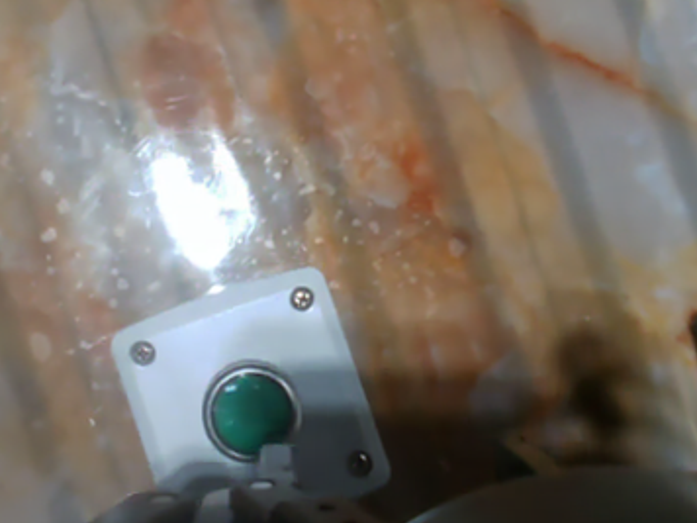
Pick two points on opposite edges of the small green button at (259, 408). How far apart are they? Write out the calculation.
Real span ≈ 2.5 cm
Edges: (214, 433), (288, 393)
Span in the image = √((288 − 214)² + (433 − 393)²) = 84 px
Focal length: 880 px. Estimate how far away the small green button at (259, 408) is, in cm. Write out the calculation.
Distance = focal length × real span / span in the image = 880 × 2.5 / 84 = 26.2 cm
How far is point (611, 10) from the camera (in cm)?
35.3
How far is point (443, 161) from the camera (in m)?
0.35
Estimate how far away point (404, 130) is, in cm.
34.9
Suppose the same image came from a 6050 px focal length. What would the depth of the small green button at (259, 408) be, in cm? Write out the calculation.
Distance = focal length × real span / span in the image = 6050 × 2.5 / 84 = 180.1 cm
